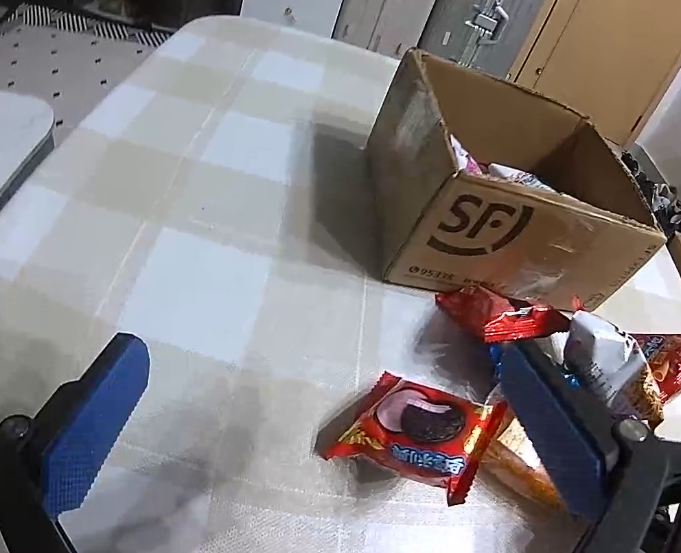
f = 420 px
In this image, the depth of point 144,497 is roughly 7in.
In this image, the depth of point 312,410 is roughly 9in.
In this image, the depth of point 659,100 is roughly 81in.
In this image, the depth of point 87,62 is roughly 48in.
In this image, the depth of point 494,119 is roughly 15in.
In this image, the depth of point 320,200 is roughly 14in.
